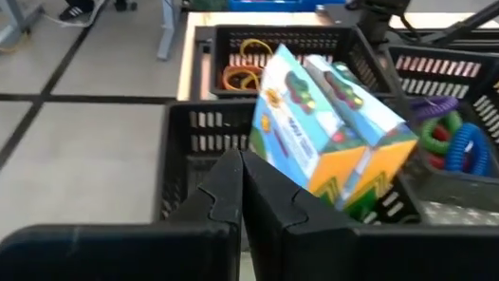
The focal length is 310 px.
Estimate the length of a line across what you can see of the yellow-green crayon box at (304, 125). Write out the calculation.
Actual size ≈ 7.3 cm
Opposite edges: (260, 92), (356, 164)
Size in the image = sqrt((356 - 260)^2 + (164 - 92)^2) = 120 px
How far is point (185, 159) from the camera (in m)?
0.26
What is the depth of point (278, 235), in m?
0.06
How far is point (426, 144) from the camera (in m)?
0.26
